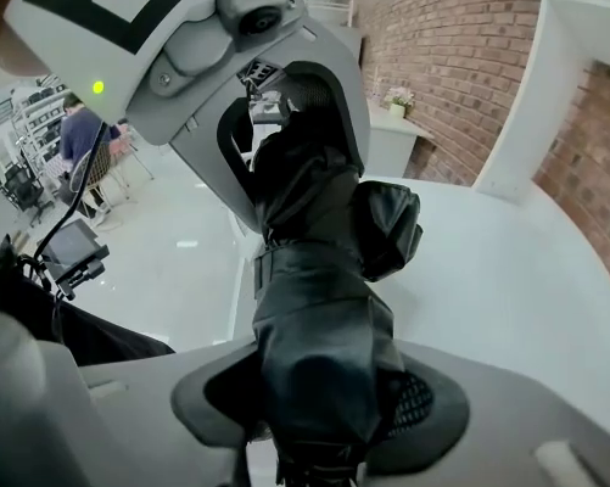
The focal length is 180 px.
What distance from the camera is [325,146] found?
0.115m

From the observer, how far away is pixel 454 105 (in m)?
0.601

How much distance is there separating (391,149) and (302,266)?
1002 mm

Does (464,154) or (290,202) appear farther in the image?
(464,154)

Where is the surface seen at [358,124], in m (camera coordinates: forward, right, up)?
(0.112, 0.035, 0.082)

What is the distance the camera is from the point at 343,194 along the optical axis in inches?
4.20

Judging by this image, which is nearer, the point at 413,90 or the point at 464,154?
the point at 464,154

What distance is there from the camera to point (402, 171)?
36.65 inches

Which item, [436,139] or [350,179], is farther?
[436,139]

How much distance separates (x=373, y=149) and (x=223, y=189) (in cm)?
95.4

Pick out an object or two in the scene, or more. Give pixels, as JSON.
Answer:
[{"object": "person", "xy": [87, 136]}]

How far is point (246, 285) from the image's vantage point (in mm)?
472

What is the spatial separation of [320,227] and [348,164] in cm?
5.4

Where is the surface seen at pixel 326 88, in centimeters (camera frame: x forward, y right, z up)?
(9.6, 1.2, 9.7)

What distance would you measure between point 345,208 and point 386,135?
937 mm

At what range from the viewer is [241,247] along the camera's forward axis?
0.612 m

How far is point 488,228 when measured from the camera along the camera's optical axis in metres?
0.270

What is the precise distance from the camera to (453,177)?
2.328 ft
